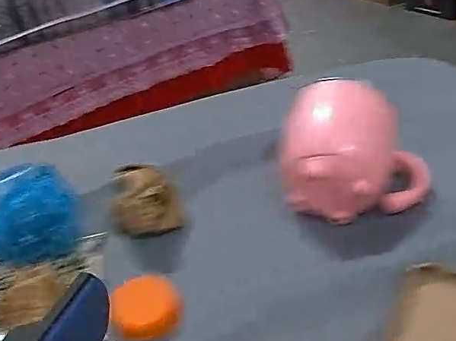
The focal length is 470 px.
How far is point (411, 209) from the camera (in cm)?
30.9
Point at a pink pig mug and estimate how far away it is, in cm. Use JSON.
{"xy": [342, 159], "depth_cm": 27.8}
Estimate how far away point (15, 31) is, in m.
0.920
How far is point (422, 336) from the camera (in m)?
0.223
